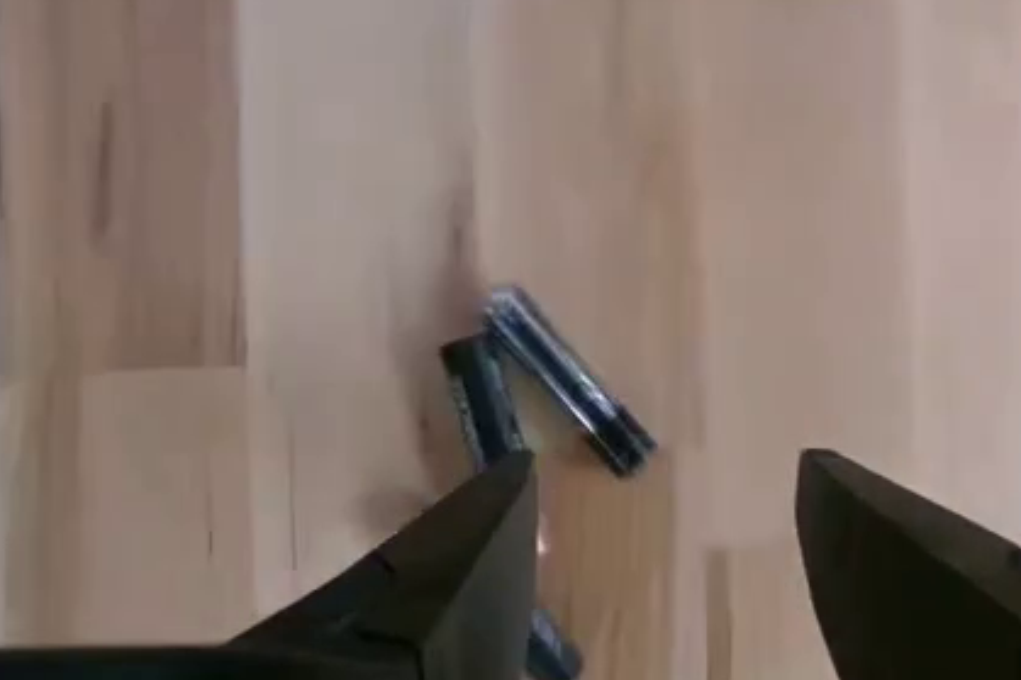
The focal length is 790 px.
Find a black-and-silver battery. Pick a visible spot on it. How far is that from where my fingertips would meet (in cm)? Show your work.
Where the fingertips would meet: at (680, 485), depth ≈ 10.9 cm
Black-and-silver battery: at (522, 330), depth ≈ 15.3 cm
Forward = object depth - fingertip depth = 15.3 - 10.9 = 4.4 cm
Right of the fingertips ≈ -2.6 cm
Down from the fingertips ≈ -2.3 cm
Distance = √(forward² + right² + down²) = √(4.4² + (-2.6)² + (-2.3)²) = 5.6 cm
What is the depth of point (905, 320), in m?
0.170
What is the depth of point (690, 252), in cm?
16.2
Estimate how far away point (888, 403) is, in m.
0.169
